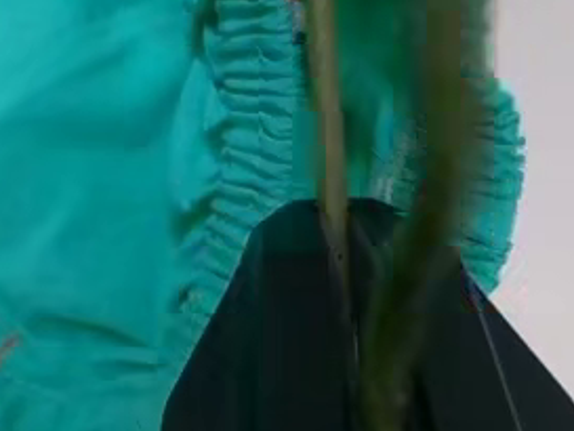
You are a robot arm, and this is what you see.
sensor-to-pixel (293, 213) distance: 85 mm
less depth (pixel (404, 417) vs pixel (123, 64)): pixel (404, 417)
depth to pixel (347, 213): 87 mm
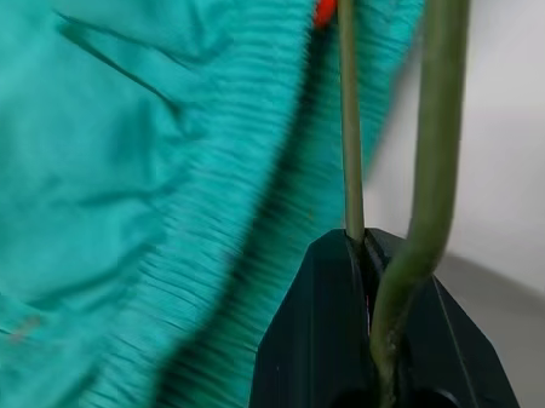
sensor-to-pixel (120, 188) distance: 107 mm
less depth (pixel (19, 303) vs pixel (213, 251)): pixel (213, 251)
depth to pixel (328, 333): 63 mm
